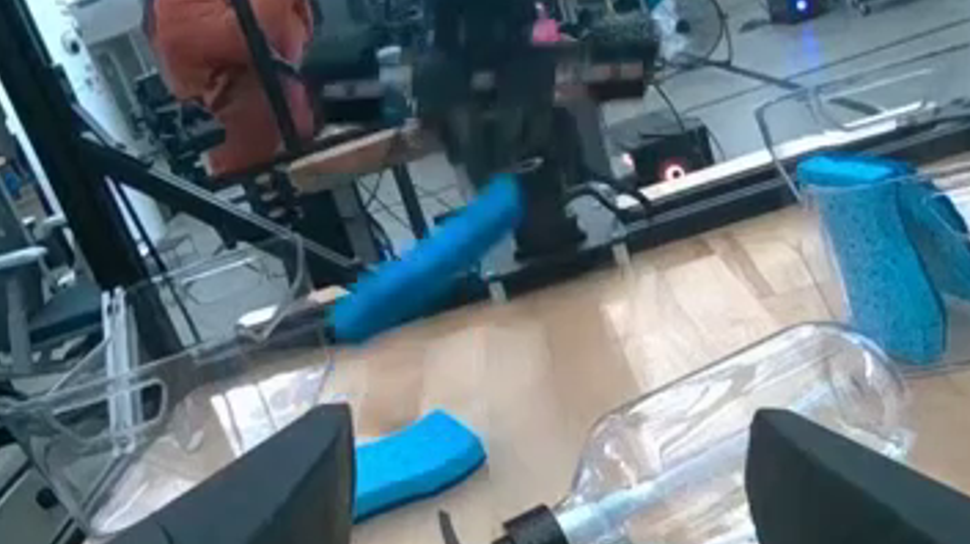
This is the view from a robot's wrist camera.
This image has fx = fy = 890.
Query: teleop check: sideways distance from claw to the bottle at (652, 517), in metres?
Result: Right by 0.064 metres.
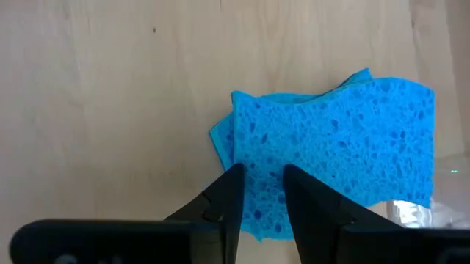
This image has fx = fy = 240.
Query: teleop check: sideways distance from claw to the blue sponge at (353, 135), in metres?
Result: Right by 0.052 metres.
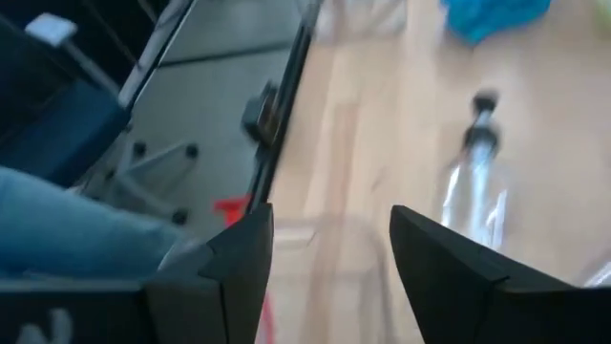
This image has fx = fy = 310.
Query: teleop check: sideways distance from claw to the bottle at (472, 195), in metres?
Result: Right by 0.152 metres.
